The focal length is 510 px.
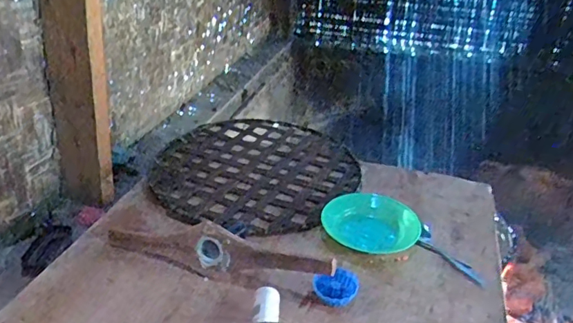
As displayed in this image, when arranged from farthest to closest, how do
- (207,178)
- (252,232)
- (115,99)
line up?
(115,99) > (207,178) > (252,232)

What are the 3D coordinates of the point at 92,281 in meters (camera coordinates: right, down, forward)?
(-0.275, 0.170, 0.709)

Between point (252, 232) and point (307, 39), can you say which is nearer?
point (252, 232)

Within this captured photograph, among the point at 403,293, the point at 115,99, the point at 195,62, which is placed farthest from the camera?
the point at 195,62

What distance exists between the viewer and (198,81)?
1.517 meters

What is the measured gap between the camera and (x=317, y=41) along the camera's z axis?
2102 millimetres

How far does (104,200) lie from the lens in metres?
1.010

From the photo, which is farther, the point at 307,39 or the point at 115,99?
the point at 307,39

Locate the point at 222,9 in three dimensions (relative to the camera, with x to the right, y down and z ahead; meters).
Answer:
(-0.195, -0.460, 1.530)

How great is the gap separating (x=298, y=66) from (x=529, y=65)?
0.967 m

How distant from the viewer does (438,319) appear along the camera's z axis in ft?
2.249

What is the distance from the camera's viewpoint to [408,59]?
1949 mm

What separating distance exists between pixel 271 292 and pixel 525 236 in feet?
5.693

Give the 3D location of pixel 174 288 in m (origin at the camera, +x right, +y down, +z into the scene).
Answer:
(-0.159, 0.180, 0.712)

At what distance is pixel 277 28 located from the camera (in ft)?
6.487

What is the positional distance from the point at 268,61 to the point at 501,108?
1.023 meters

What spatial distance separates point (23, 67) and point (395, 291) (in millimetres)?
702

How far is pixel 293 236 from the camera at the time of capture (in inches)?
31.64

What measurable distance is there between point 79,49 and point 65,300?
421 mm

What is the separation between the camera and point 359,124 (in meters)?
2.181

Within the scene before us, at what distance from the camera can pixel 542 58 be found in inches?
83.14

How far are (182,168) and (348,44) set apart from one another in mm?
1286

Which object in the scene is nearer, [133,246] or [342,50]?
[133,246]
